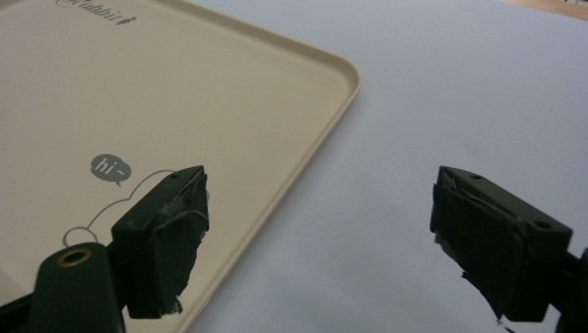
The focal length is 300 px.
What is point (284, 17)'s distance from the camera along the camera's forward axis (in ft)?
1.055

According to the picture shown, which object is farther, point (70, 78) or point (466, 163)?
point (70, 78)

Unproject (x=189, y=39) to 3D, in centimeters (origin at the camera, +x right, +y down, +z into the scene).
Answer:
(-10.1, -12.3, 29.0)

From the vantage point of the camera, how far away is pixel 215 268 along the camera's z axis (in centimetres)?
16.8

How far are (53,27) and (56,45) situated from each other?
3.4 centimetres

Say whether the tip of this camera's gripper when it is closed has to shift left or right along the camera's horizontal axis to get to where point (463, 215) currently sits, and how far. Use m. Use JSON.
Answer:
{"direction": "right", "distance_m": 0.037}

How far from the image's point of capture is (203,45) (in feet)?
0.938

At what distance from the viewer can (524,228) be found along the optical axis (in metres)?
0.064

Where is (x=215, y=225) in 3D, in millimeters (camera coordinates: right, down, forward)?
(-47, 36, 183)

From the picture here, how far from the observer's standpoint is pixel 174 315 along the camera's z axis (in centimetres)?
15.4

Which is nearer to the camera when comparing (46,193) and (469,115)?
(46,193)

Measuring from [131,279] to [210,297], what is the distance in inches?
3.98

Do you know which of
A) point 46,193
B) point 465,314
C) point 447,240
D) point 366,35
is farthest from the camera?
point 366,35

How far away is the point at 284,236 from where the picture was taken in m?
0.182

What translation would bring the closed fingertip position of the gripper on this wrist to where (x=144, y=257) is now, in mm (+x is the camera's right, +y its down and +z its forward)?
(-41, 13, -48)

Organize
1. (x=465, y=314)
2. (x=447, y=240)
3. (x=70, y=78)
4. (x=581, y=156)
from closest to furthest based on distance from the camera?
(x=447, y=240)
(x=465, y=314)
(x=581, y=156)
(x=70, y=78)

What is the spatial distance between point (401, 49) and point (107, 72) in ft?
0.890

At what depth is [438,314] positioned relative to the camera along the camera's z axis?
0.159 m

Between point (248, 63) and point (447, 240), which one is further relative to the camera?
point (248, 63)

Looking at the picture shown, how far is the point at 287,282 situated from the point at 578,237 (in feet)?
0.595

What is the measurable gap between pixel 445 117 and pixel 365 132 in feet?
0.230

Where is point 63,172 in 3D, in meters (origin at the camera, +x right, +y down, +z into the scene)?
(-0.155, 0.004, 0.201)

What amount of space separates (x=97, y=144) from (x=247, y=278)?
14.7cm

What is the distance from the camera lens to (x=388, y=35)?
0.306 metres

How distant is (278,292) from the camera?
6.45 inches

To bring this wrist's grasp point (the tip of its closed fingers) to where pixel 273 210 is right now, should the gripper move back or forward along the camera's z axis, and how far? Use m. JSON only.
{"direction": "forward", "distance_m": 0.076}

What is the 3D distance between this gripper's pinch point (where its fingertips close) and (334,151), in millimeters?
110
